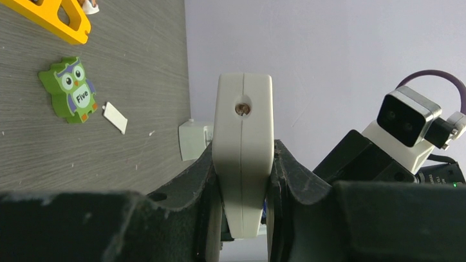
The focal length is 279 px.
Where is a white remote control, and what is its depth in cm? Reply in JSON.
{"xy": [242, 140], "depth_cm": 9.0}
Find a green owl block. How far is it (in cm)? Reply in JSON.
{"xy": [70, 89], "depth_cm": 31.0}
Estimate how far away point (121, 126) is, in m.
0.441
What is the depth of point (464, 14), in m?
0.843
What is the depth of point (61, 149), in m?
0.313
